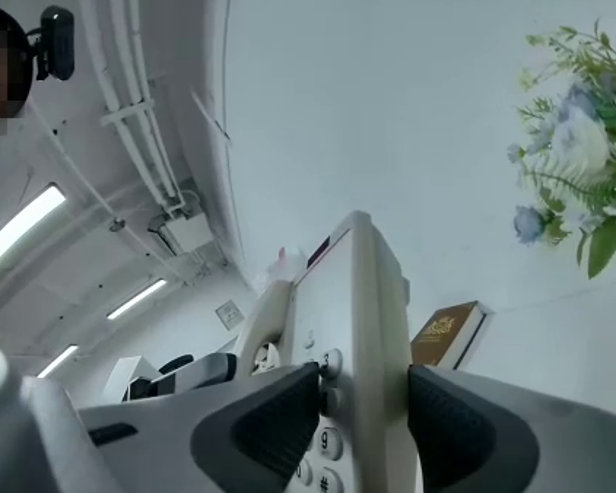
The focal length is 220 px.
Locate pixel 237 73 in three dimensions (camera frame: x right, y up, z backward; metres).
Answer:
(-0.348, 0.762, -0.862)

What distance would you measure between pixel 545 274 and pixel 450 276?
0.715 feet

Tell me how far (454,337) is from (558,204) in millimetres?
354

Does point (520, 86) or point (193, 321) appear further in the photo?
point (193, 321)

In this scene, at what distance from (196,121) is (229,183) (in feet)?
2.49

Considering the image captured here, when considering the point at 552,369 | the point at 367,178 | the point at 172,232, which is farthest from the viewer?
the point at 172,232

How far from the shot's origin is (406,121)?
1.224 feet

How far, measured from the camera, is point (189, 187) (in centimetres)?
320.8

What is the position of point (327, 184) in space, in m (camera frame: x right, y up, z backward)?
(0.059, 0.200, -0.700)

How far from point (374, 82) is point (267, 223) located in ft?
3.81

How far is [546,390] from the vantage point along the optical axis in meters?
0.14

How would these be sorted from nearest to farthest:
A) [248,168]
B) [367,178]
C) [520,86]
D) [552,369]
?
1. [552,369]
2. [520,86]
3. [367,178]
4. [248,168]

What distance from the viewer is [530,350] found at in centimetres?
21.6

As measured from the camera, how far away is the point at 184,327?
16.220ft

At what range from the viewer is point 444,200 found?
0.38m

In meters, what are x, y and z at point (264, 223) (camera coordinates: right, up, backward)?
(-0.294, 0.154, -1.530)

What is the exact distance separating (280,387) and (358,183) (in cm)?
56.7

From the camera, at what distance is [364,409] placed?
0.07 metres

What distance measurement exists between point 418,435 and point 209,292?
594.5cm

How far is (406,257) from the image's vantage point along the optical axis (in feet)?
1.81

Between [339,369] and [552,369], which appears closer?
[339,369]

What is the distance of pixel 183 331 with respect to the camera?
4.90 meters

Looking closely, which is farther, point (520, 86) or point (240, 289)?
point (240, 289)
